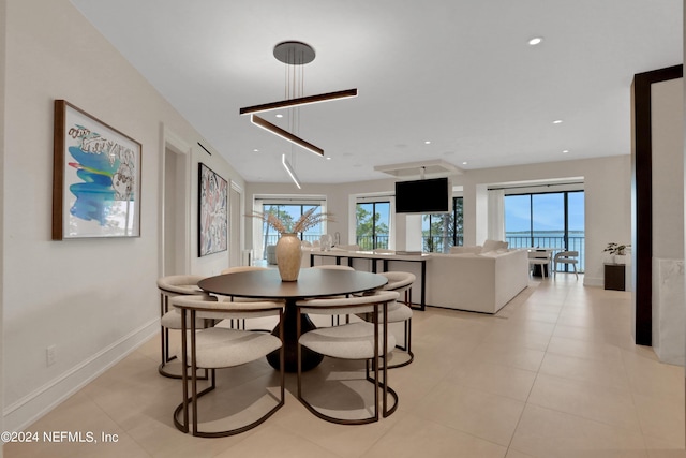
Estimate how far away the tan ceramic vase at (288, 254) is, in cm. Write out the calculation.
Opposite edges: (289, 232), (289, 282)
Real size ≈ 39.1 cm
Size in pixels = 282 − 232 = 50 px
Focal length ≈ 340 px
Distance from the camera = focal length × real size / size in pixels = 340 × 39.1 / 50 = 265.9 cm
